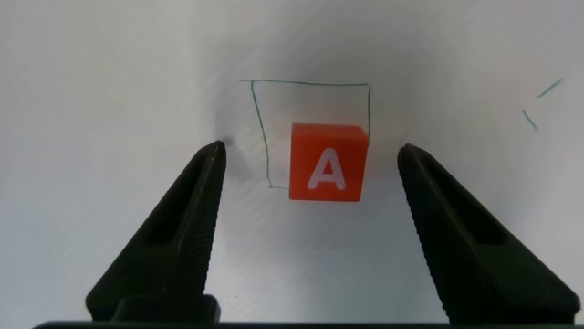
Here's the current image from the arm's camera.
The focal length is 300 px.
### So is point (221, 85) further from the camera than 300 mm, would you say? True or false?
false

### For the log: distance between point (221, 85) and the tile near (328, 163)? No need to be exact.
about 54 mm

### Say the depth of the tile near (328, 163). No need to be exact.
about 116 mm

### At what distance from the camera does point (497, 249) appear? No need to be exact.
about 73 mm

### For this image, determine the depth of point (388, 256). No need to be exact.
about 151 mm

